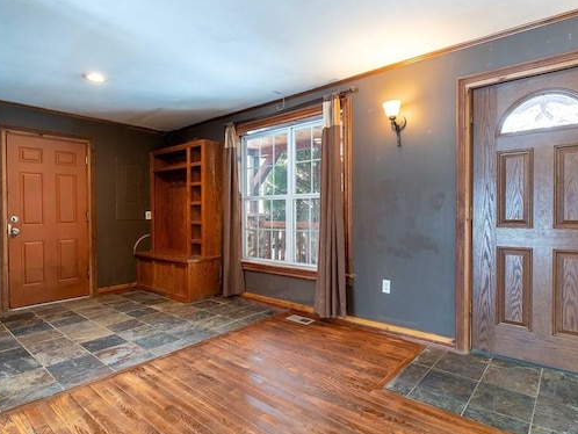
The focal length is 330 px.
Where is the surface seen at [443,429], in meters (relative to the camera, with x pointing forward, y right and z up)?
(1.66, 0.79, -1.09)

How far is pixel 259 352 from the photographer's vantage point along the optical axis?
103 inches

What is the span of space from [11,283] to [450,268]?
4.59m

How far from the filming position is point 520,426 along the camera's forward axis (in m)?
1.65

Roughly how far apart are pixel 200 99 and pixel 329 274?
236 centimetres

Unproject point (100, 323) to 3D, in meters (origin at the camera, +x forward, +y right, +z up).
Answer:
(3.40, -1.87, -1.06)

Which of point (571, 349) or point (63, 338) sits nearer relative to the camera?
point (571, 349)

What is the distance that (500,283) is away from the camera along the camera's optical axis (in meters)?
2.41

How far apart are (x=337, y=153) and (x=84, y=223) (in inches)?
135

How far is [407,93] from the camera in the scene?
9.19 ft

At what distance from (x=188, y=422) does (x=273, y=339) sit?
1.16m

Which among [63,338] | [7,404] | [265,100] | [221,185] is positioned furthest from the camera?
[221,185]

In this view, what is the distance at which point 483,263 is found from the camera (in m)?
2.47

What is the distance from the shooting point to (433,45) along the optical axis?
2520 millimetres

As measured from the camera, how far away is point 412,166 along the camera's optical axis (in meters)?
2.78

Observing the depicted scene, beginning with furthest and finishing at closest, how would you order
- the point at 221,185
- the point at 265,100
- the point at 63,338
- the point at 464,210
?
the point at 221,185
the point at 265,100
the point at 63,338
the point at 464,210

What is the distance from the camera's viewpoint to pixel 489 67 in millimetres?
2393

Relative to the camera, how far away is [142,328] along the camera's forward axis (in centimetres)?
320

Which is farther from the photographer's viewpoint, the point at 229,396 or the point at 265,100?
the point at 265,100

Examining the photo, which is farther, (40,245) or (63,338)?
(40,245)

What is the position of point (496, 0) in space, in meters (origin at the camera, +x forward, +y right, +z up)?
(1.96, 1.25, 1.30)

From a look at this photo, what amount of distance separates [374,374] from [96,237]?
3.95 m

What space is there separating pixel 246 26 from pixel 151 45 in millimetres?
795
